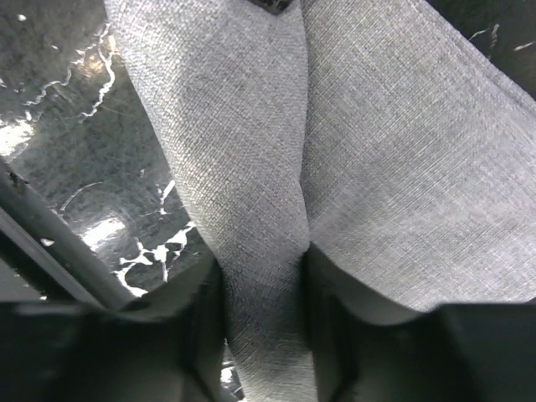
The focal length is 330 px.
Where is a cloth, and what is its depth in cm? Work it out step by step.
Pixel: (345, 126)
Endpoints: (187, 208), (519, 88)
Span in the image = √((519 − 187)² + (208 − 88)²) = 353 px
Physical span ≈ 12.8 cm
Distance from the camera = focal length × physical span ÷ span in the image = 330 × 12.8 ÷ 353 = 12.0 cm
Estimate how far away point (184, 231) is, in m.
0.153
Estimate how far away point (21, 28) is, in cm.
12.0
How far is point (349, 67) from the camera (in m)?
0.119
